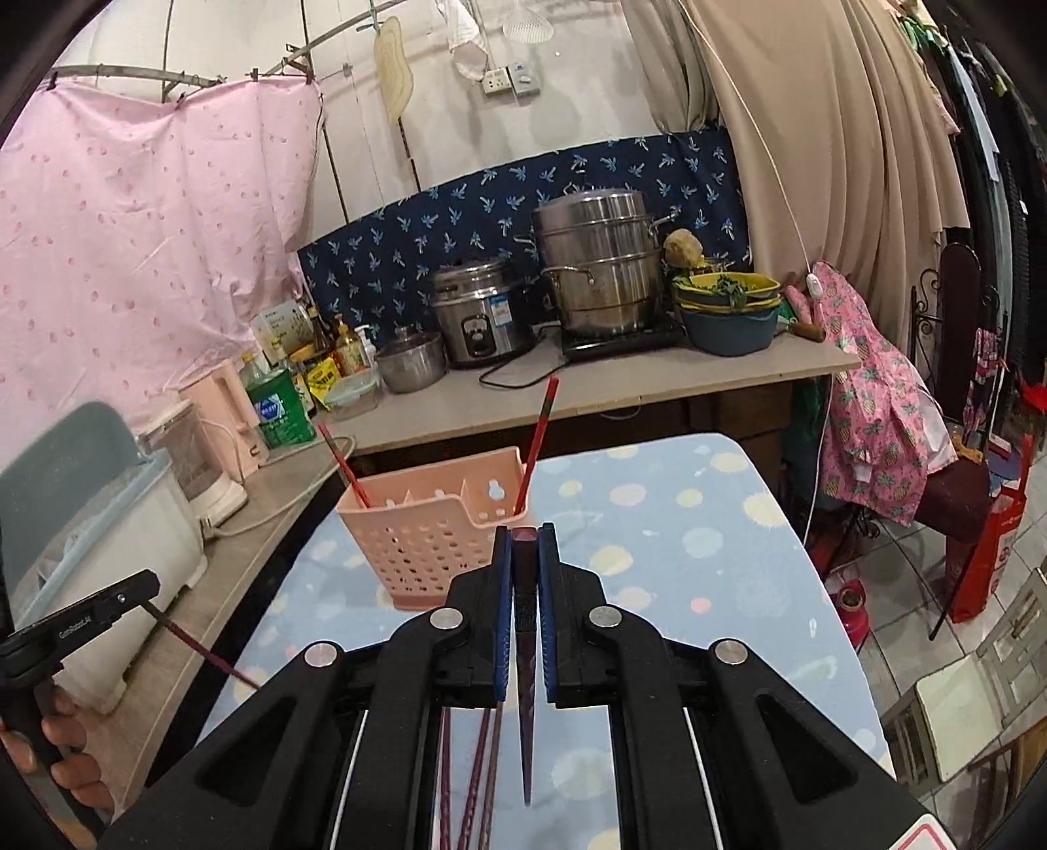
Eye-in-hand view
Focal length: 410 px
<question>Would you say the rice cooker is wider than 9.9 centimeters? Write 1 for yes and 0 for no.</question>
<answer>1</answer>
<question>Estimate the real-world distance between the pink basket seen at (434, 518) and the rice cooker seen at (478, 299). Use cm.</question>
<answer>About 70.4 centimeters</answer>
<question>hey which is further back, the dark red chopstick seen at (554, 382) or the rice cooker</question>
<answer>The rice cooker</answer>
